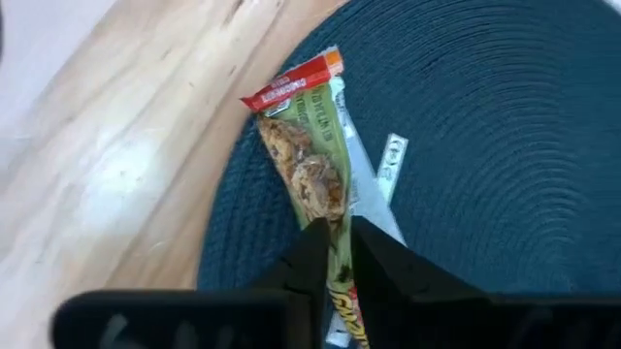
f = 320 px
Q: I need to know: is the green bar at x=309, y=167 over 60 millimeters from the camera? Return a boolean.
A: True
Q: The spot at pixel x=235, y=178: more than 60 millimeters from the lens or not? Return a boolean.
A: True
Q: What's the length of the vector from the white strip at x=391, y=160 to the spot at pixel x=122, y=233 in millimeters? Tell me briefly.
A: From the white strip at x=391, y=160 to the spot at pixel x=122, y=233 it is 116 millimeters.
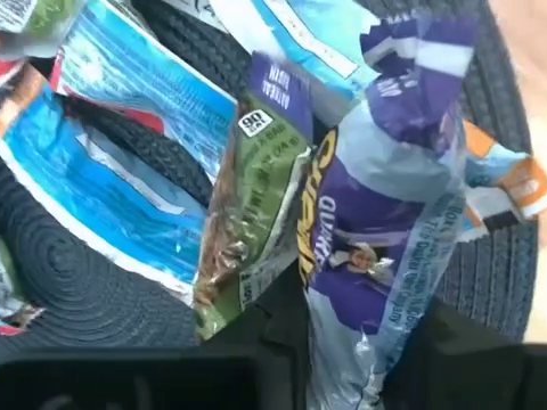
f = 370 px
Q: I need to know: is the spot at pixel x=277, y=113 over 50 millimeters from the camera? Return a boolean.
A: True
Q: The spot at pixel x=9, y=287: more than 300 millimeters from the lens or not? Return a boolean.
A: False
Q: What's the length of the vector from the green bar at x=258, y=195 to the spot at pixel x=101, y=336 in millimeters? Tell me briefly.
A: From the green bar at x=258, y=195 to the spot at pixel x=101, y=336 it is 139 millimeters.
